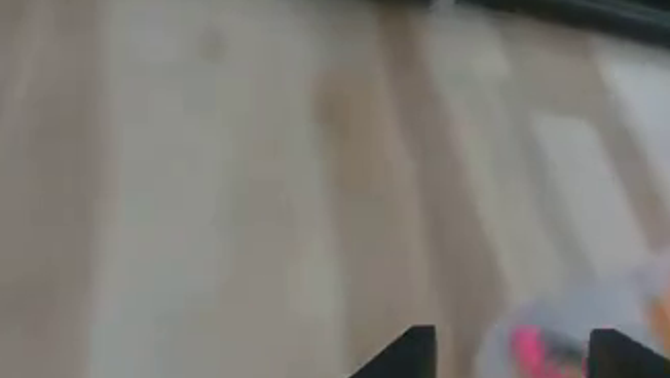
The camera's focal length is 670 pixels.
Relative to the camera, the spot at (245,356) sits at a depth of 243 millimeters.
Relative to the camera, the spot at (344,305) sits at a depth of 267 millimeters.
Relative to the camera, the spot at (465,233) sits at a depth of 310 millimeters.
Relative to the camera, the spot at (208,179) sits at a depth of 295 millimeters.
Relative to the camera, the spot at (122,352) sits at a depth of 234 millimeters.
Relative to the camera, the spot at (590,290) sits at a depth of 288 millimeters.
